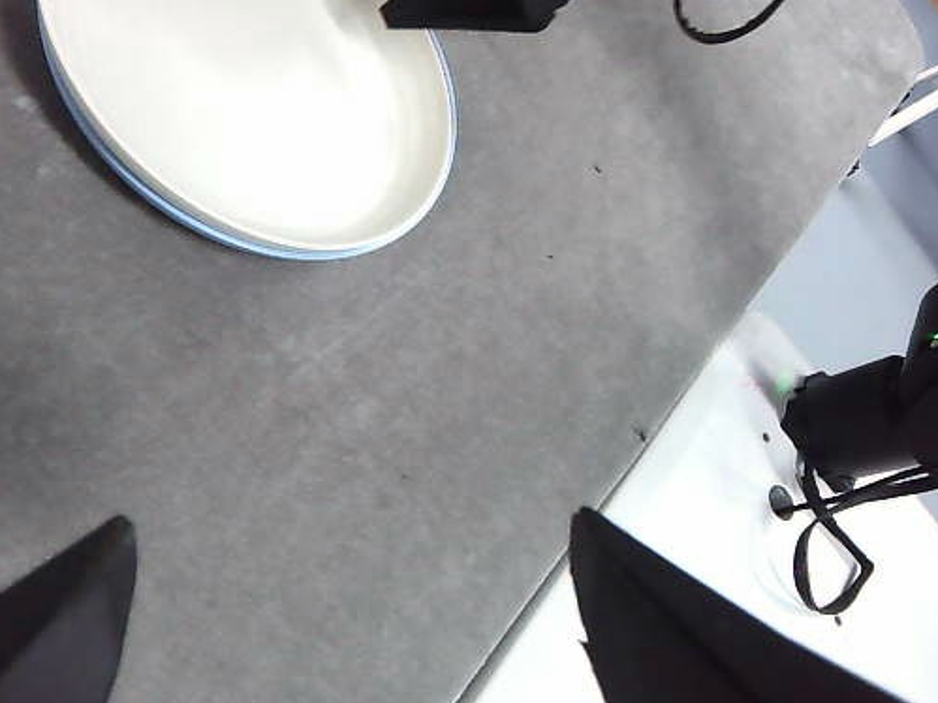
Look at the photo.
In gripper coordinates, how is the white plate at [222, 49] offset from the fingertips?
(A) 2 inches to the right / 2 inches down / 12 inches forward (B) 2 inches to the left / 2 inches down / 12 inches forward (C) 2 inches to the right / 2 inches up / 12 inches forward (D) 2 inches to the left / 2 inches up / 12 inches forward
D
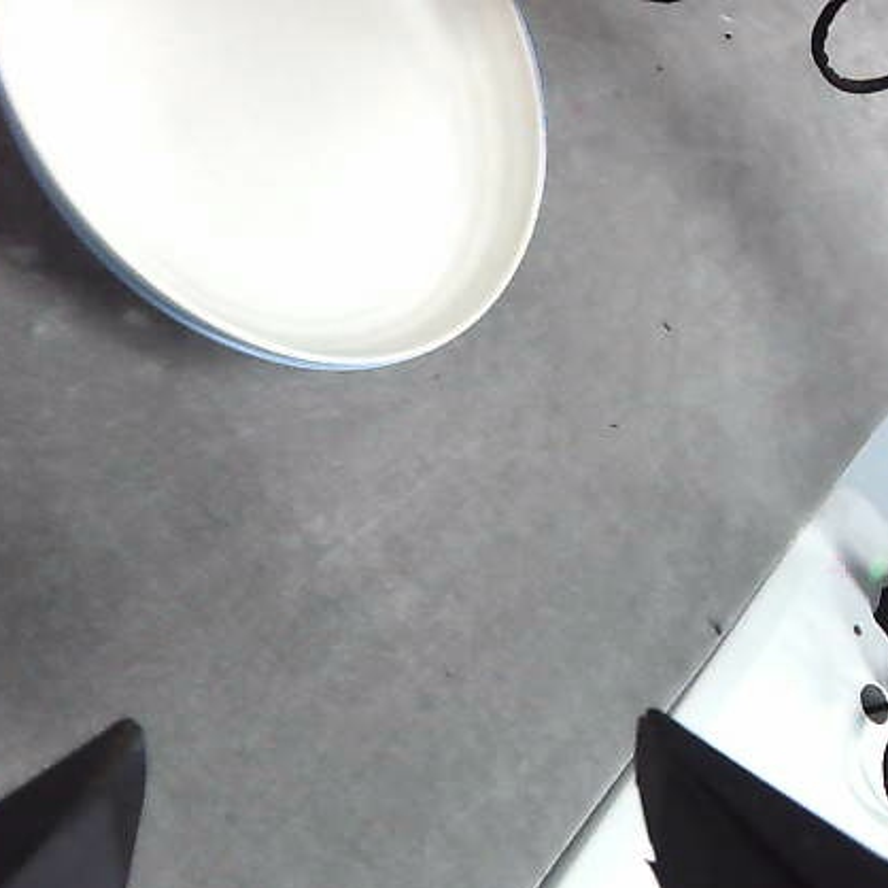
In gripper coordinates, how is the white plate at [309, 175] offset from the fingertips?
(A) 1 inch to the right / 2 inches down / 12 inches forward (B) 1 inch to the left / 2 inches down / 12 inches forward (C) 1 inch to the left / 2 inches up / 12 inches forward (D) 1 inch to the right / 2 inches up / 12 inches forward
C
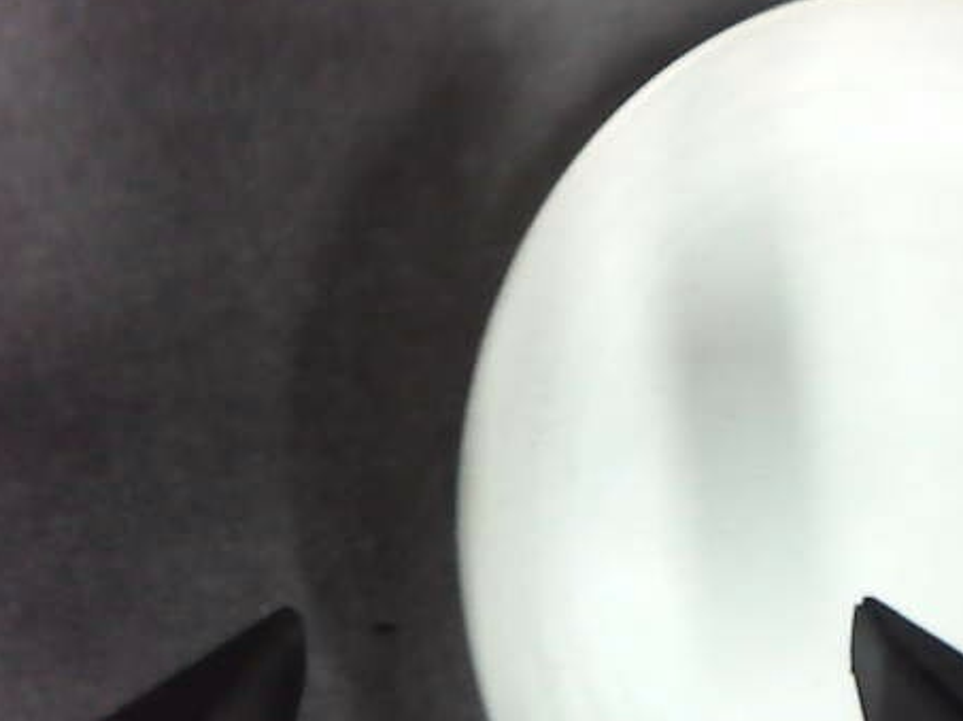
In gripper coordinates, how is the white plate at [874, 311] offset from the fingertips?
(A) 2 inches to the left / 1 inch up / 4 inches forward (B) 2 inches to the right / 1 inch up / 4 inches forward
B
